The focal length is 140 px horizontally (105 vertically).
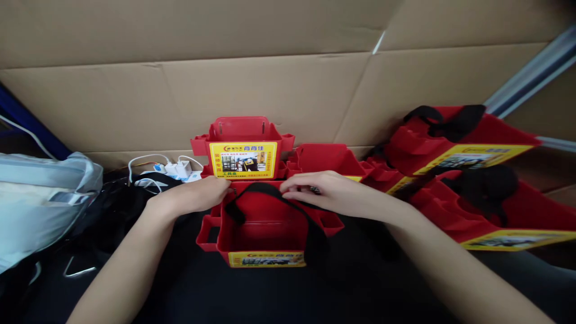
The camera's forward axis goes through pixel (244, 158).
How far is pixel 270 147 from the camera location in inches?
10.75

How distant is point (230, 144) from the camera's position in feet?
0.88

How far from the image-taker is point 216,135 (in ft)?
1.17

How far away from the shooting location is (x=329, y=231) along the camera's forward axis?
0.22 m

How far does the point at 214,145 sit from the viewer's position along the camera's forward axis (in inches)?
10.50

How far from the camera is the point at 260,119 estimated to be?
34.9 centimetres

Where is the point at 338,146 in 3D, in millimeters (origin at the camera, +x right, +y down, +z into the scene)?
(264, -45, 403)

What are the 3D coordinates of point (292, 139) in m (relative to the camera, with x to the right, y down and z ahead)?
(0.102, -0.052, 0.304)

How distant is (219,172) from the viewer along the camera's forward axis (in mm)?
299

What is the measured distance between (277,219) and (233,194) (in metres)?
0.14

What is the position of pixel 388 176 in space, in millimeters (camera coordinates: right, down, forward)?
(352, 58, 350)

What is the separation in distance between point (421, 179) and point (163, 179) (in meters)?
0.69

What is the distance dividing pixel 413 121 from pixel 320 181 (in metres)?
0.34

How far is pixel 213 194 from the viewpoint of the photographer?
192mm

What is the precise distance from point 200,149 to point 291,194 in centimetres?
19.2

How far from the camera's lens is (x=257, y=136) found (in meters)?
0.36

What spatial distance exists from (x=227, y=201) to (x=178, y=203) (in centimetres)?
9.9
